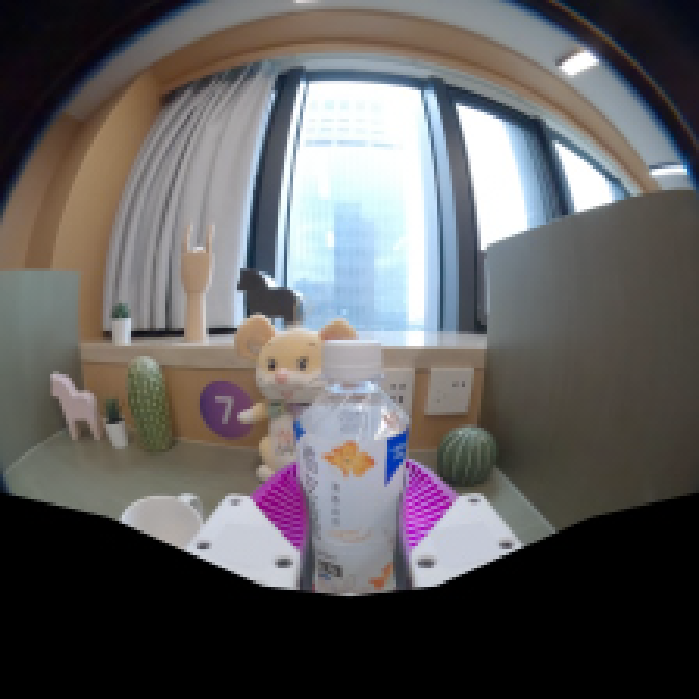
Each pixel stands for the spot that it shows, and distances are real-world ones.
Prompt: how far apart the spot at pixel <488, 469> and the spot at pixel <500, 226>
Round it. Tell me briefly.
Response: I'd say 122 centimetres.

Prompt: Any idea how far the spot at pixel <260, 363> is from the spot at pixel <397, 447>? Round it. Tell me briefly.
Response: I'd say 32 centimetres.

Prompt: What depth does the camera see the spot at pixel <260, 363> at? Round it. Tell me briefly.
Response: Roughly 39 centimetres from the viewpoint.

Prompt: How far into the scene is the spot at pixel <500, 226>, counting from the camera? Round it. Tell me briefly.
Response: It's 111 centimetres away.

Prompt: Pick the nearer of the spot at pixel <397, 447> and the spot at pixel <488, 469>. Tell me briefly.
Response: The spot at pixel <397, 447> is in front.

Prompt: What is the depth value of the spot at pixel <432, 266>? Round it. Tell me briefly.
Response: 113 centimetres from the camera.

